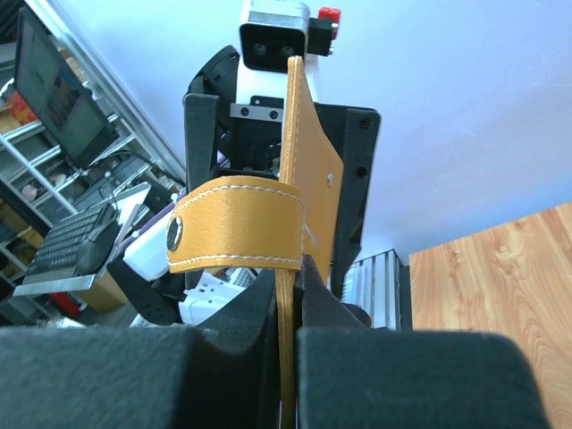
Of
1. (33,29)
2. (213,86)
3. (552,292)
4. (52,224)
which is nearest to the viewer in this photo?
(213,86)

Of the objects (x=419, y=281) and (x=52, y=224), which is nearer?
(x=419, y=281)

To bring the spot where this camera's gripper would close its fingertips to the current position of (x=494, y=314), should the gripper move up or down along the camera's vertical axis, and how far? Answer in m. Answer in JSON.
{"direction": "down", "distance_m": 0.126}

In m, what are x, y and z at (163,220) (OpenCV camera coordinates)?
(-0.144, 0.007, 0.462)

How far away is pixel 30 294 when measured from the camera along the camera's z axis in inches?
30.44

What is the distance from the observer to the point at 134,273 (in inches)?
19.74

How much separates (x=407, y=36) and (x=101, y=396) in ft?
2.139

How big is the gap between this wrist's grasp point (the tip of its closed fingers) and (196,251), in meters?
0.052

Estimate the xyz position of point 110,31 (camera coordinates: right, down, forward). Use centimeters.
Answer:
(-30.0, -31.4, 67.2)

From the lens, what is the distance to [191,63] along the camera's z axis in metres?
0.669

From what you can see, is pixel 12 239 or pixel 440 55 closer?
pixel 440 55

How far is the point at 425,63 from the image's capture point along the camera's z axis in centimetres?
59.3

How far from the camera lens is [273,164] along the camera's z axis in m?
0.276

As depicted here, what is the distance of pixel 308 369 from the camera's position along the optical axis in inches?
1.27

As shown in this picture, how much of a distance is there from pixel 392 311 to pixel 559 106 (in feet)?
1.410

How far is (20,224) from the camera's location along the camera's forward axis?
425.6cm

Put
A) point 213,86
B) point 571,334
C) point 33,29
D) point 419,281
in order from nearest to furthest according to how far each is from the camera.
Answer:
point 213,86 < point 571,334 < point 33,29 < point 419,281

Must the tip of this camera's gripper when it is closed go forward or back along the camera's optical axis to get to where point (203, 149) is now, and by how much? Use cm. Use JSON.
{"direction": "forward", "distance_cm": 9.3}

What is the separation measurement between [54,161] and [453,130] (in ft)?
14.726

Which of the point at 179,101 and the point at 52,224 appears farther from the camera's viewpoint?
the point at 52,224

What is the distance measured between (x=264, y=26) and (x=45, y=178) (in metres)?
4.451

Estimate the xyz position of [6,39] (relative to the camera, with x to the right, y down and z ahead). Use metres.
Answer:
(-3.035, -1.907, 4.333)

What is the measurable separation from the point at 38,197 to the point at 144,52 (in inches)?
159.18

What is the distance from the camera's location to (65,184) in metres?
4.149

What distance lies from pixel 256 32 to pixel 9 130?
4.575m

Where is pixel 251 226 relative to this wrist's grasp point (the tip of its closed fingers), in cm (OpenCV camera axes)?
(-1.2, -1.5, -4.7)

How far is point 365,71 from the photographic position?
0.622 metres
